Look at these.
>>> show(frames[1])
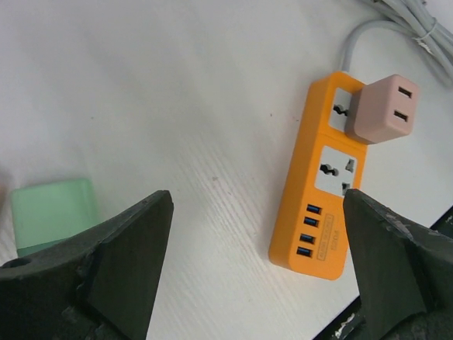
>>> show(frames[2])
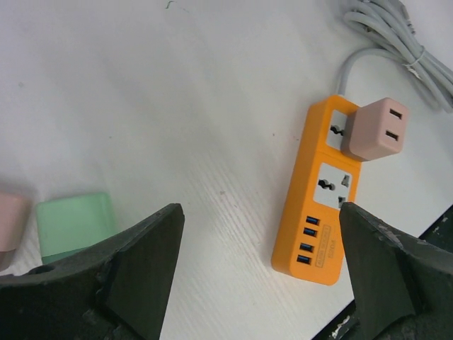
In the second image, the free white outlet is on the right.
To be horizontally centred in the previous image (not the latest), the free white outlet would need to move left.
